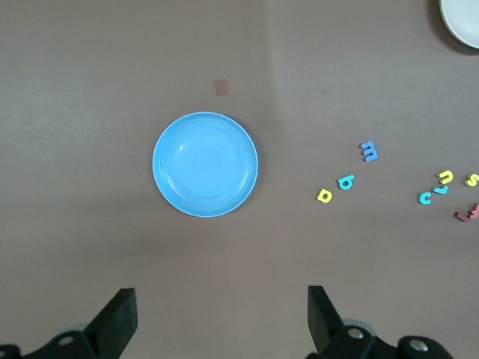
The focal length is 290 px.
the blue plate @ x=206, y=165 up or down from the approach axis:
Up.
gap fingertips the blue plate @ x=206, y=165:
41 cm.
